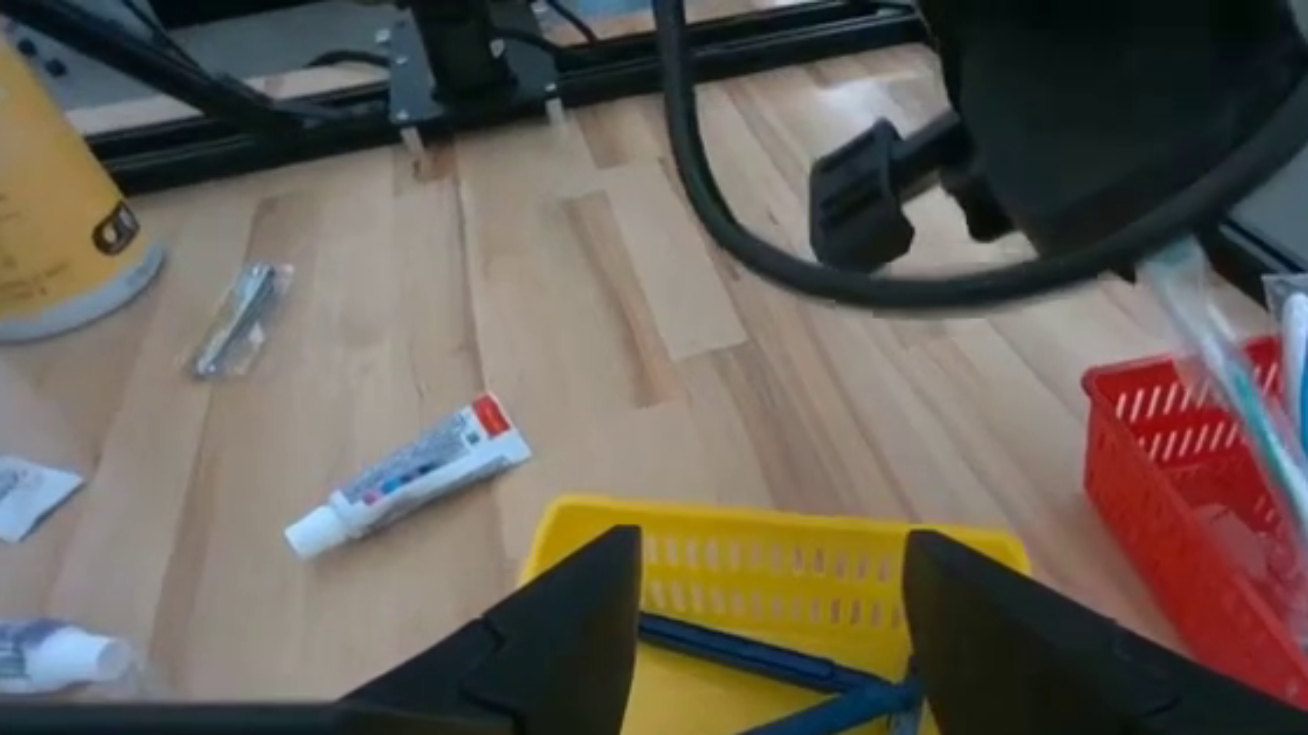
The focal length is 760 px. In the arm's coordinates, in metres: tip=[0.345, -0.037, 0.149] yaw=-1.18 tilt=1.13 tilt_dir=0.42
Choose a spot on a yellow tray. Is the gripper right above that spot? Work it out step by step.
Yellow tray: pixel (770, 574)
Going straight down, the gripper lands: below the image
Gap right in the image ≈ -0.002 m
Gap up in the image ≈ 0.081 m
Image right, in the arm's axes = (cos(yaw), sin(yaw)) = (cos(-1.18), sin(-1.18)) = (0.381, -0.925)
Image up, in the arm's axes = (-sin(yaw), cos(yaw)) = (0.925, 0.381)
Move = gap right × image right + gap up × image up = -0.002 × (0.381, -0.925) + 0.081 × (0.925, 0.381) = (0.074, 0.033) m
Target = tip + move = (0.345, -0.037) + (0.074, 0.033) = (0.419, -0.004) m
Length of the move = √(0.074² + 0.033²) = 0.081 m
Lined up (within 0.02 m)? 0.081 ≥ 0.02, so no
